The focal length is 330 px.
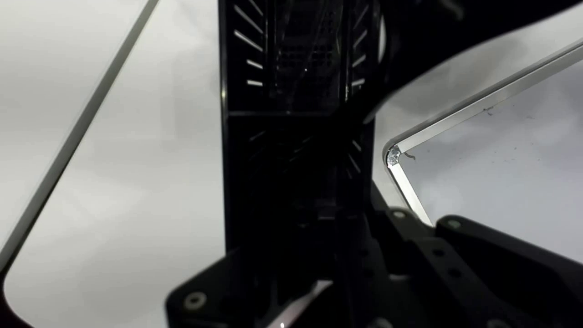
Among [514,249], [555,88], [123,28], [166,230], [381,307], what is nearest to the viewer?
[381,307]

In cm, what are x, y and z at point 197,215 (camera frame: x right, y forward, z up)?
(-12.2, 42.7, -6.4)

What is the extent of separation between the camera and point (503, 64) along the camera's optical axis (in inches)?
13.91

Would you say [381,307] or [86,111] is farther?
[86,111]

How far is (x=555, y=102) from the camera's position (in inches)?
13.82

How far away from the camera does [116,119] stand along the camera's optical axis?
41.4 centimetres

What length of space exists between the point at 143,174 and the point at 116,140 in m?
0.05

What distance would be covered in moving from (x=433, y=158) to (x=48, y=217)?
1.645 ft

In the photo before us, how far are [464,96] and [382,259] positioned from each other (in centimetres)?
32.9

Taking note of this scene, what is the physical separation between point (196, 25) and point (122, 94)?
125mm

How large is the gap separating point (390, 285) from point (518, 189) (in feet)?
1.19

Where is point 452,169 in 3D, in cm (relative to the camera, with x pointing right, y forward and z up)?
(17.8, 37.6, -0.4)

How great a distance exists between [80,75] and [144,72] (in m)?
0.08

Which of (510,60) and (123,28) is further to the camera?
(123,28)

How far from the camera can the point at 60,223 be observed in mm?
453

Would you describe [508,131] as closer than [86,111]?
Yes

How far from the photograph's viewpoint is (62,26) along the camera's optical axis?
15.71 inches

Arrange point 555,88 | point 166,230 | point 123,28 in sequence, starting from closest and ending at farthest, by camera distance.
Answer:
point 555,88, point 123,28, point 166,230

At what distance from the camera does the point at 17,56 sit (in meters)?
0.41

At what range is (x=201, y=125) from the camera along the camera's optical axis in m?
0.40

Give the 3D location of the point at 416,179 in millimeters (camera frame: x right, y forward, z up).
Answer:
(140, 382, -16)

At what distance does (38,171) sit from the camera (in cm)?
44.0

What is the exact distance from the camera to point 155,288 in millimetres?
456
